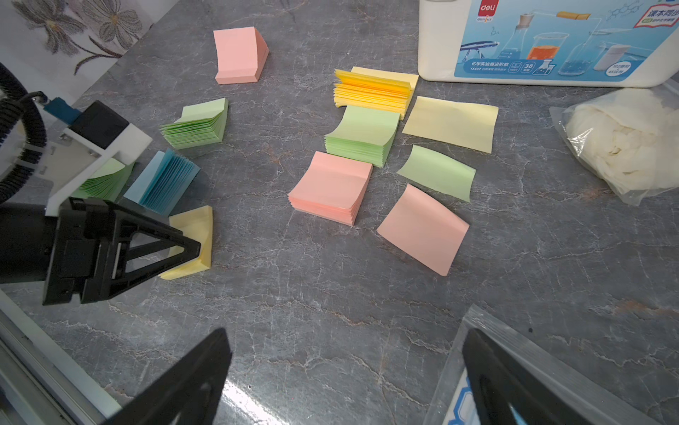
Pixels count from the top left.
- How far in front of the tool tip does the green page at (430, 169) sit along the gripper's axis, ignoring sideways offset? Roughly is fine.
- Still 8 inches.
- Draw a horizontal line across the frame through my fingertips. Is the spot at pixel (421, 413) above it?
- No.
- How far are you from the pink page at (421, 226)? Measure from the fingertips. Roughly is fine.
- The fingertips are 7 inches from the pink page at (421, 226).
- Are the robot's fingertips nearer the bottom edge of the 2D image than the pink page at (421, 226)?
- Yes.
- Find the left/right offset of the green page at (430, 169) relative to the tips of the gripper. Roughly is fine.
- It comes to 4 inches right.
